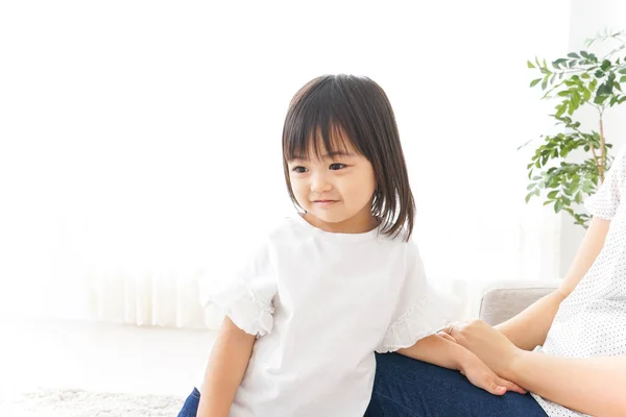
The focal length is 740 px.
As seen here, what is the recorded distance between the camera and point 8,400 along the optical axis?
2387 mm

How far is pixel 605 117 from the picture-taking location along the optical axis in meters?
3.01

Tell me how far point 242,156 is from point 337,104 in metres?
1.92

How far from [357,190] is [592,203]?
1.76 feet

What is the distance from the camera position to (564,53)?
9.55 feet

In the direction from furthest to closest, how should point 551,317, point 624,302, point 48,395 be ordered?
point 48,395 > point 551,317 > point 624,302

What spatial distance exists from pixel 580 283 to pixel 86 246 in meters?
2.39

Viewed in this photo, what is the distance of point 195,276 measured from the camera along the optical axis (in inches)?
126

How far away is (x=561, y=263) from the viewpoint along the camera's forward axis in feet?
10.3

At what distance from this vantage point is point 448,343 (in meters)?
1.38

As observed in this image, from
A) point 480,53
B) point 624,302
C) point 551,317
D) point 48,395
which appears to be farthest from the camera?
point 480,53

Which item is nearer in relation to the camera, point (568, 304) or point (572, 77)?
point (568, 304)

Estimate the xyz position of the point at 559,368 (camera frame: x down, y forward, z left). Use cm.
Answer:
(27, 125, -42)

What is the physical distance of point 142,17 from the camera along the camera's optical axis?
122 inches

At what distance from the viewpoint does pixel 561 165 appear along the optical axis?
255 centimetres

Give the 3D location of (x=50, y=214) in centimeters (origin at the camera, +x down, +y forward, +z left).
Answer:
(3, 327, 115)

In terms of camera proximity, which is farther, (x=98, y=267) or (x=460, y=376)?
(x=98, y=267)

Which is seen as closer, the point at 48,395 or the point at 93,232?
the point at 48,395

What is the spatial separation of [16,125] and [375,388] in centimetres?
251

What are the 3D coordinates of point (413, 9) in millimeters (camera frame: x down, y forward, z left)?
(-789, 2951, -400)

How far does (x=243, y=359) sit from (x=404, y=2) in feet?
6.74

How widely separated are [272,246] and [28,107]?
236cm

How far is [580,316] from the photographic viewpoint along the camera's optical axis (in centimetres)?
135
